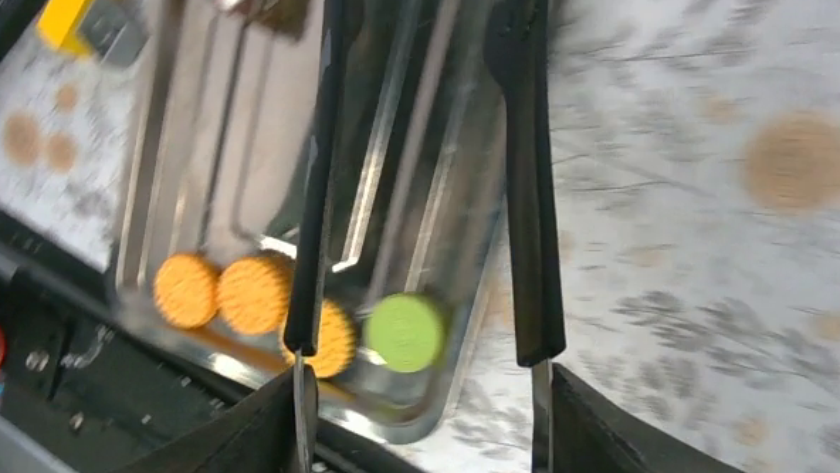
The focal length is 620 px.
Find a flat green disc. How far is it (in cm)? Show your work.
Position in the image: (406, 331)
Opposite edges: (362, 333), (446, 333)
Span in pixels = 446 - 362 = 84 px
True span ~ 5.0 cm
Depth = focal length * true span / span in pixels = 620 * 5.0 / 84 = 36.9 cm
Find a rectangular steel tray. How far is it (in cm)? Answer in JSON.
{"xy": [405, 135], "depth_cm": 34.5}
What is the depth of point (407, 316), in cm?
35.0
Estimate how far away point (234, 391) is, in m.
0.413
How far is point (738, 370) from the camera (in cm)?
30.0
